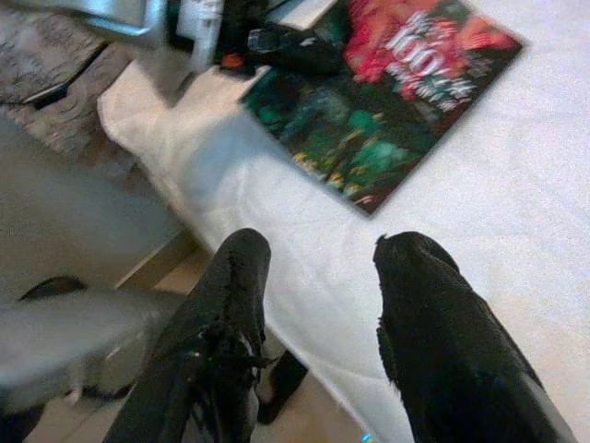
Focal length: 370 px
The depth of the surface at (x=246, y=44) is 29.3 cm.
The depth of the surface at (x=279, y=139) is 33.3 cm.
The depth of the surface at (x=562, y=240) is 22.8 cm.
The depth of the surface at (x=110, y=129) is 47.7 cm.
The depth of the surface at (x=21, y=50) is 45.2 cm.
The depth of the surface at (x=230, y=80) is 39.6 cm.
